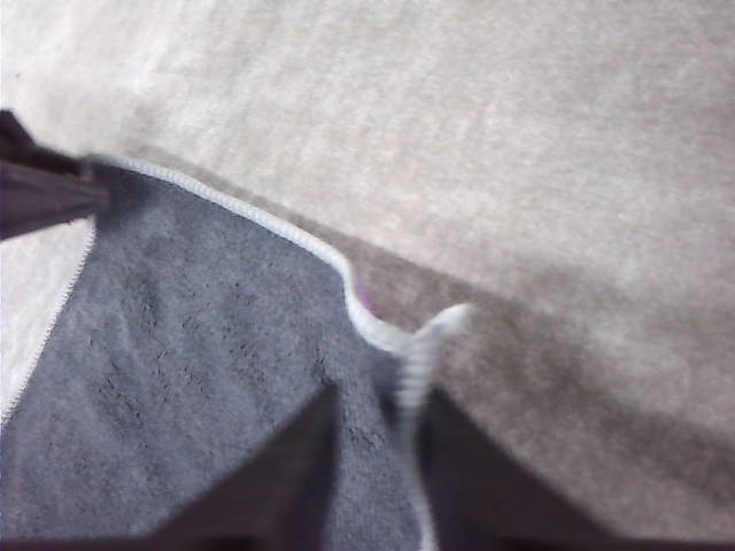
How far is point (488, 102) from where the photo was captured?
155 mm

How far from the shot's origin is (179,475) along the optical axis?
19.2 centimetres

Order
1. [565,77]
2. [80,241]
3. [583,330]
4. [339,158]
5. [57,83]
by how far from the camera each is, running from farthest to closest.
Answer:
[57,83] → [80,241] → [339,158] → [565,77] → [583,330]

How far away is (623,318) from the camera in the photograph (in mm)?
118

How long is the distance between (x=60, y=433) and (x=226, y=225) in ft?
0.44

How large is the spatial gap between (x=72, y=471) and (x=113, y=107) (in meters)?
0.21

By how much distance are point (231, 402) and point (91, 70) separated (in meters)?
0.30

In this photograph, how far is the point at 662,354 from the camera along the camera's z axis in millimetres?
111

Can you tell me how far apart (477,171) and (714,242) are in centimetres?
6.3

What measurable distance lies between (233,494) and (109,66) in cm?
35.4

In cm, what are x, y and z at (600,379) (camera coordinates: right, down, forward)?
(5.0, 2.4, 11.7)

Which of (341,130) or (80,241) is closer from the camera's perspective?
(341,130)

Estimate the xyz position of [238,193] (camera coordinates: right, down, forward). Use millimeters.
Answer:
(-59, -34, 219)

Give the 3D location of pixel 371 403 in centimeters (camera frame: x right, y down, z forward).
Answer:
(-0.2, 3.7, 14.9)

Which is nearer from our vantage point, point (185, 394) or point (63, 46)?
point (185, 394)

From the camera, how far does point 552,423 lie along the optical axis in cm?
12.0

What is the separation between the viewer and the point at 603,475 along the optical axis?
0.11 m

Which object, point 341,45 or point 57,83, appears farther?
point 57,83

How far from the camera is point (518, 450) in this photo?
0.404 feet

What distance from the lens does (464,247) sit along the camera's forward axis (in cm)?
14.7

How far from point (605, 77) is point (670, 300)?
0.200 ft

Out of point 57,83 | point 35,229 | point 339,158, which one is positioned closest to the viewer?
point 339,158

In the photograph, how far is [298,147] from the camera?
204 mm
